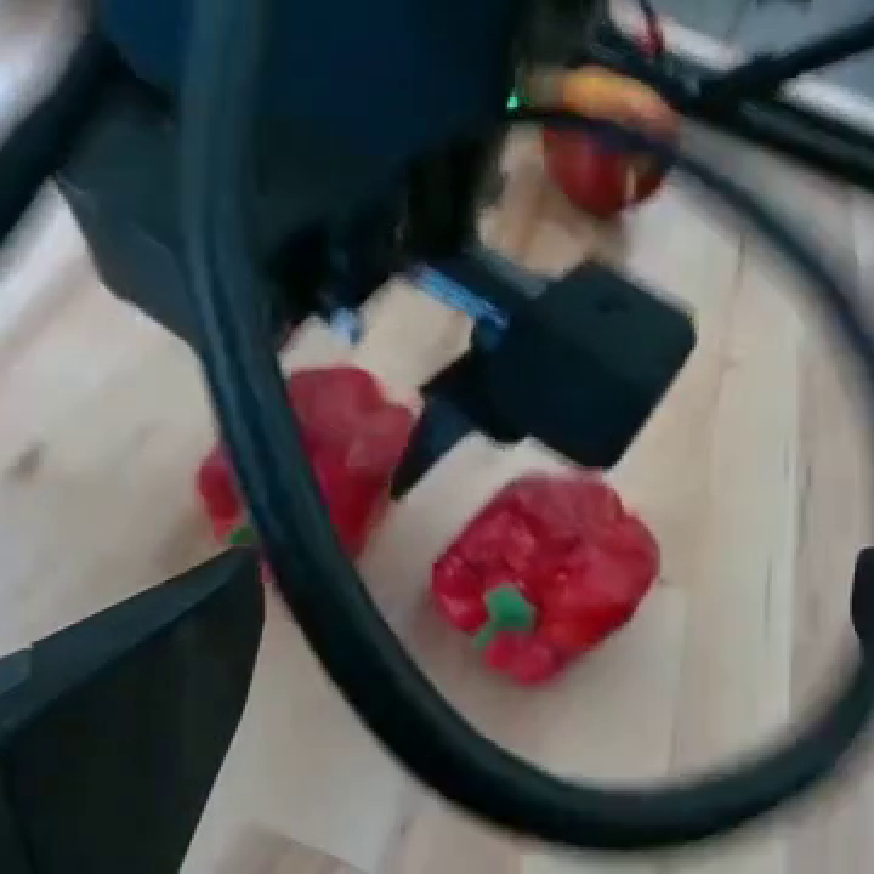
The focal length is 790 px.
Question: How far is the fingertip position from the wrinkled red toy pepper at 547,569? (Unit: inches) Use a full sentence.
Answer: The Euclidean distance from the gripper fingertips to the wrinkled red toy pepper at 547,569 is 5.8 in.

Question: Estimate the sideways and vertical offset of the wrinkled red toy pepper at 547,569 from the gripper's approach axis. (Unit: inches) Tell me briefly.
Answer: It's 0.3 in right and 2.8 in down.

